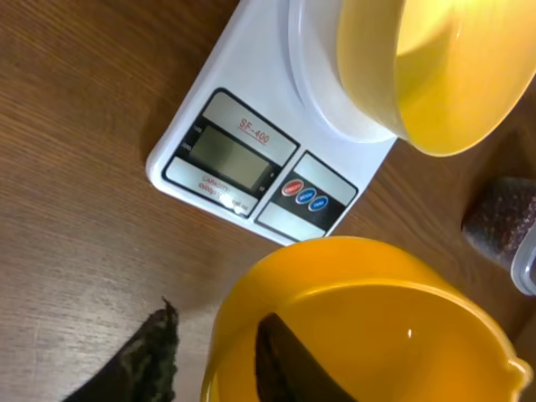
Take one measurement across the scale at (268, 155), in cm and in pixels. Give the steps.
True size ≈ 11.4 cm
Opposite edges: (229, 220), (335, 40)
Size in the image = sqrt((335 - 229)^2 + (220 - 40)^2) = 209 px
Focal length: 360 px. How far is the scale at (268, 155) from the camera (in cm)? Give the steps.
Distance from the camera = focal length * true size / size in the image = 360 * 11.4 / 209 = 19.6 cm
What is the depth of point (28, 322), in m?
0.20
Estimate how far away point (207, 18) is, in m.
0.18
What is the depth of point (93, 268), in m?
0.21
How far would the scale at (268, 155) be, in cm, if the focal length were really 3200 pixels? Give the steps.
Distance from the camera = focal length * true size / size in the image = 3200 * 11.4 / 209 = 174.5 cm
